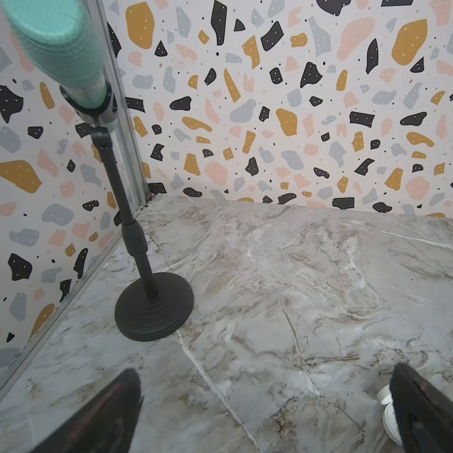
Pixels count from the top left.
Bucketing x into two bins where bin 0 is the right half, which does the part of the black stand @ <154, 305> fall in, column 1 or column 0?
Answer:
column 1
Dragging the black stand @ <154, 305> to the left in the image: toward the centre or away from the centre?
Answer:
away from the centre
